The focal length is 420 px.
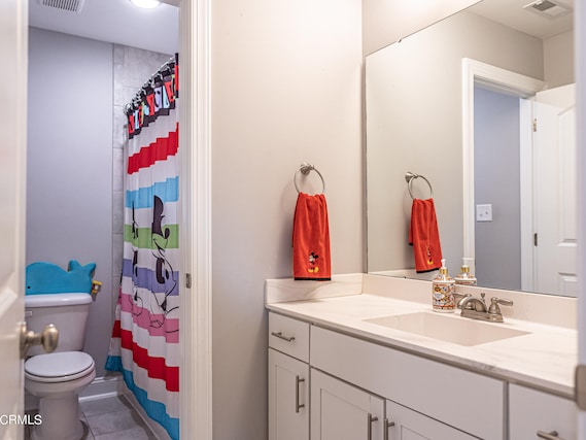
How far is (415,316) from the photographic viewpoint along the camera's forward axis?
1.60 metres

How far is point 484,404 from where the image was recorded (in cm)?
98

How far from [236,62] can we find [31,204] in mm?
1803

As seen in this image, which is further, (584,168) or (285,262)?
(285,262)

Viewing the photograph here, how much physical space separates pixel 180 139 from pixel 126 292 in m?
1.48

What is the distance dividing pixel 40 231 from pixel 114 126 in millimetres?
867

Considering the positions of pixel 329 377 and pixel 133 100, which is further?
pixel 133 100

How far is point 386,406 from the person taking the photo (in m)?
1.21

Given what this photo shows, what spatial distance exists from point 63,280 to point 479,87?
2607 millimetres

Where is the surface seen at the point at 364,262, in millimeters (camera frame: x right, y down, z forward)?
(347, 207, 2089)

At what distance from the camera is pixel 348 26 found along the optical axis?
2.08 m

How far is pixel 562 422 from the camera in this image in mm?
850

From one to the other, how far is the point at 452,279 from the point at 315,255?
55 centimetres

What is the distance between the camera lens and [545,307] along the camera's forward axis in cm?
140

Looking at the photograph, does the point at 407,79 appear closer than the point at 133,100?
Yes

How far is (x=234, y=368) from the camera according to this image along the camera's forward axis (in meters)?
1.69

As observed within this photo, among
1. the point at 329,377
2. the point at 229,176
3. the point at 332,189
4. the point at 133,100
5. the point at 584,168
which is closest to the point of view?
the point at 584,168

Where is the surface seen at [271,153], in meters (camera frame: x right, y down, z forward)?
(-0.09, -0.29, 1.82)

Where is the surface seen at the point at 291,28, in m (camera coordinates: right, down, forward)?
(-0.01, -0.86, 1.89)

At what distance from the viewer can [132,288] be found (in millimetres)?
2645

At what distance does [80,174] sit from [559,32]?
273 centimetres

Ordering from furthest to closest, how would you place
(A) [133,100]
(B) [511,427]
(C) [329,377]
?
(A) [133,100]
(C) [329,377]
(B) [511,427]

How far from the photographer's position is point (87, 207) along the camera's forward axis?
285cm
